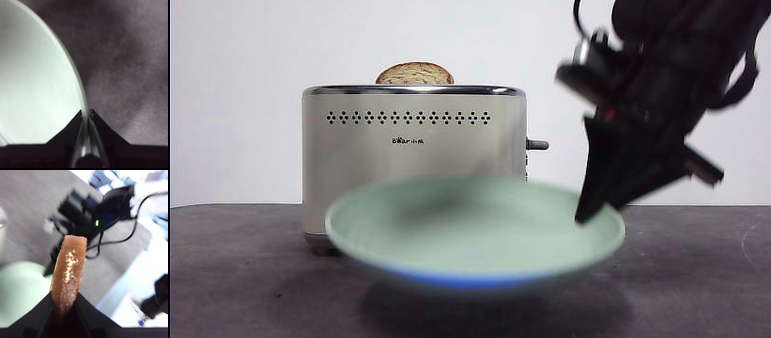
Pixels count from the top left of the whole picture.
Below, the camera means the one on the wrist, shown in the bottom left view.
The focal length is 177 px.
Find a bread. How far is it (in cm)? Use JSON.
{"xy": [69, 269], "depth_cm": 9.9}
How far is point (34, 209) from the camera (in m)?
0.71
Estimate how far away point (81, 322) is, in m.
0.09
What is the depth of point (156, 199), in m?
0.30
